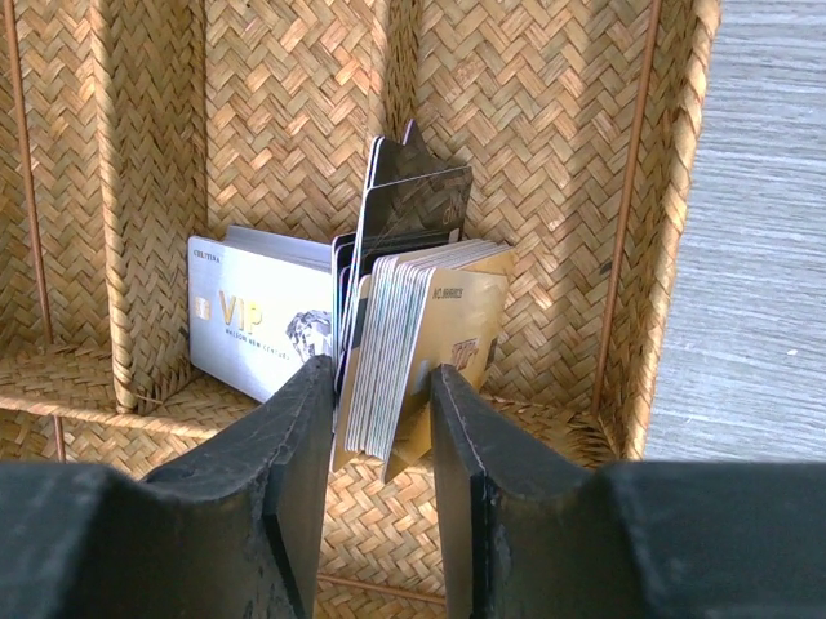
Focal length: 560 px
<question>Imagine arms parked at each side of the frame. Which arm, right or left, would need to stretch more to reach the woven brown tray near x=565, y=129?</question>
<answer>left</answer>
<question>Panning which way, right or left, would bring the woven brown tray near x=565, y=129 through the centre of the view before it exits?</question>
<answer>right</answer>
